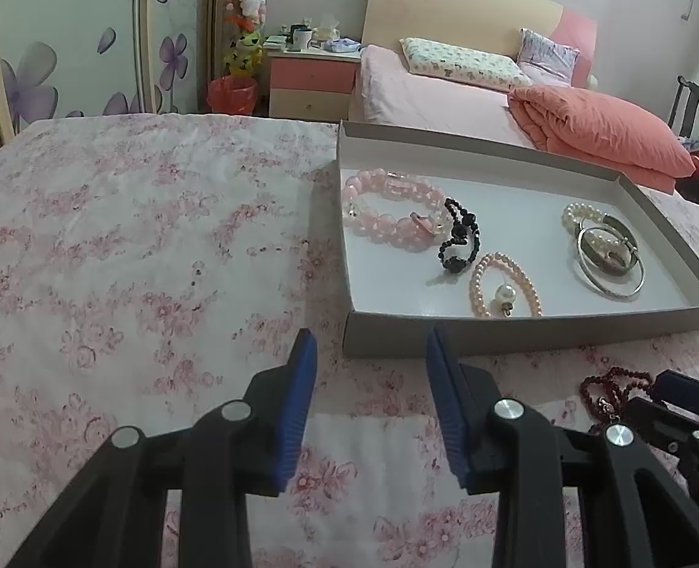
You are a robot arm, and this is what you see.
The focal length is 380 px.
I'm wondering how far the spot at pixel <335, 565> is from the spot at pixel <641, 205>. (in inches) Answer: 16.3 inches.
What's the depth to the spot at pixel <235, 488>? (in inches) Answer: 2.4 inches.
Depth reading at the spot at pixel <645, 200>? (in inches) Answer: 12.0 inches.
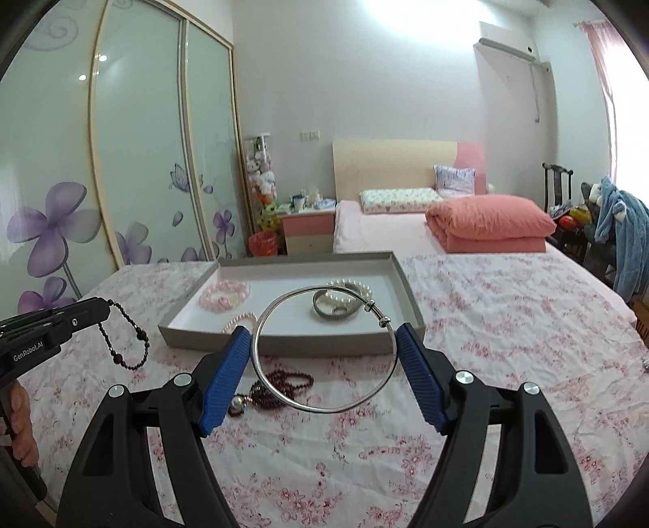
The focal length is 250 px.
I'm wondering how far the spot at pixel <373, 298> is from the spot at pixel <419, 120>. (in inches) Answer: 87.5 inches.
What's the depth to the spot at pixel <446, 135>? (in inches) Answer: 76.2 inches.
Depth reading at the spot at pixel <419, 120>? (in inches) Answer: 75.3 inches.
